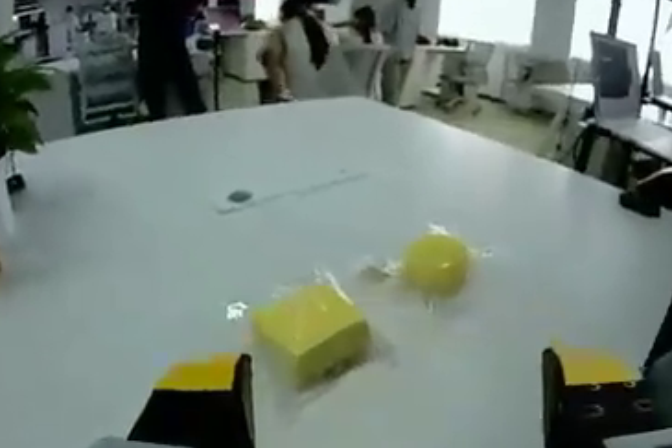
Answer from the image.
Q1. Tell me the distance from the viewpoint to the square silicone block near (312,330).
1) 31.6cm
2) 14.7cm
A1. 1)

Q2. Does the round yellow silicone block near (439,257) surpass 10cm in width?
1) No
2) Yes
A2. 1)

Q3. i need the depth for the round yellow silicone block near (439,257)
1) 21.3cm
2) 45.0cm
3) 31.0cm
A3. 2)

